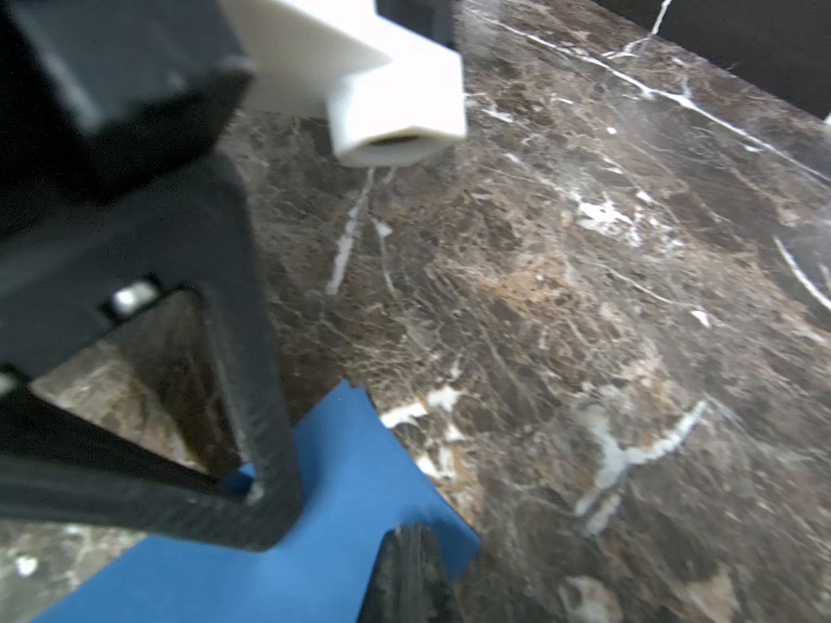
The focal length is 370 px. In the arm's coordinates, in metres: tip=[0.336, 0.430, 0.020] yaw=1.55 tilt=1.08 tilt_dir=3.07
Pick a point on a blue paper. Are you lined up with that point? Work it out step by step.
Blue paper: pixel (179, 596)
Spot straight below the gripper: (403, 547)
Error right in the image ≈ -0.057 m
Error up in the image ≈ -0.011 m
Image right, in the arm's axes = (cos(yaw), sin(yaw)) = (cos(1.55), sin(1.55)) = (0.021, 1.000)
Image up, in the arm's axes = (-sin(yaw), cos(yaw)) = (-1.000, 0.021)
Move = error right × image right + error up × image up = -0.057 × (0.021, 1.000) + (-0.011) × (-1.000, 0.021) = (0.010, -0.057) m
Target = tip + move = (0.336, 0.430) + (0.010, -0.057) = (0.346, 0.373) m
Length of the move = √(0.010² + (-0.057)²) = 0.058 m
Lined up (within 0.02 m)? 0.058 ≥ 0.02, so no
